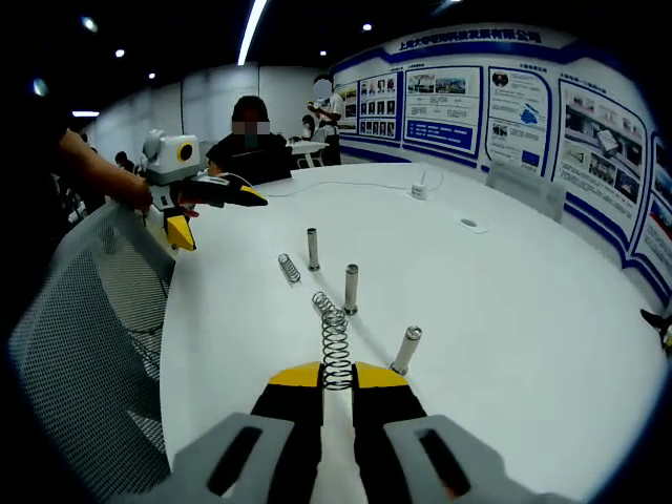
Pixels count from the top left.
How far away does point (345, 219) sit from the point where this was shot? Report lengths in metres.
0.436 metres
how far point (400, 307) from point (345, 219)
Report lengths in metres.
0.242 metres
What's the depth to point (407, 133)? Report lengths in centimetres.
253.2 centimetres
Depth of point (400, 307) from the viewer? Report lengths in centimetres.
24.2 centimetres
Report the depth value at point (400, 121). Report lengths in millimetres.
2552 millimetres
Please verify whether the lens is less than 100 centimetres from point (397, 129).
No
